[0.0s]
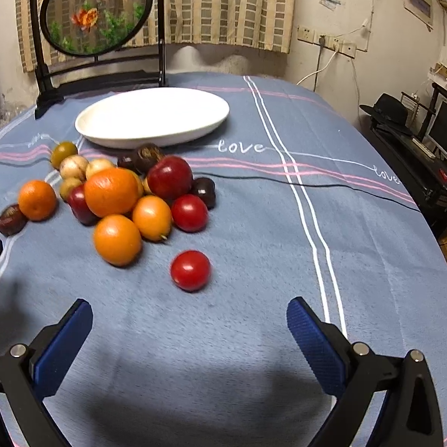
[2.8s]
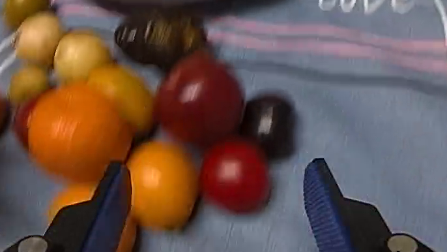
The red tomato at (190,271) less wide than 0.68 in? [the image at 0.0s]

Nope

